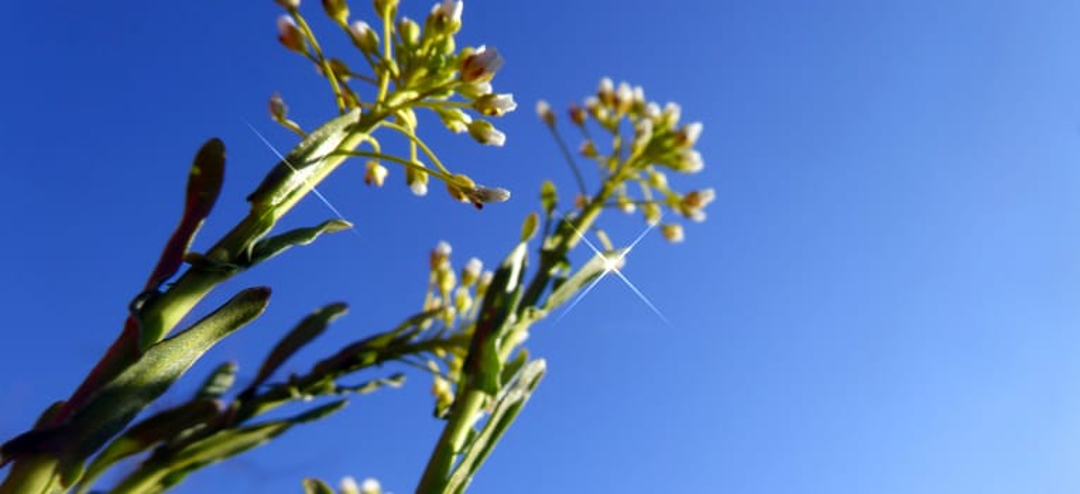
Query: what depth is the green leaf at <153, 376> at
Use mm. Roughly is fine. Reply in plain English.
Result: In camera coordinates, the green leaf at <153, 376> has a depth of 95mm.
